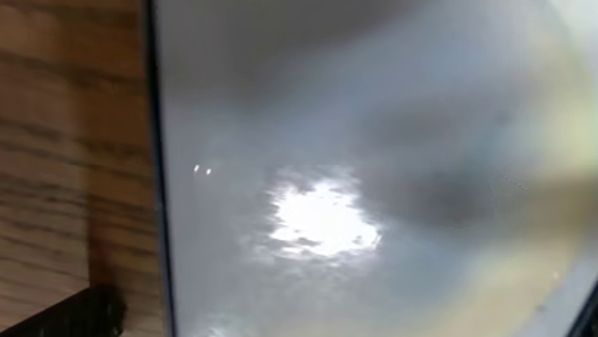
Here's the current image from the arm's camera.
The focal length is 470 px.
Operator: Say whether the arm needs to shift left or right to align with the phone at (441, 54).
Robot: right
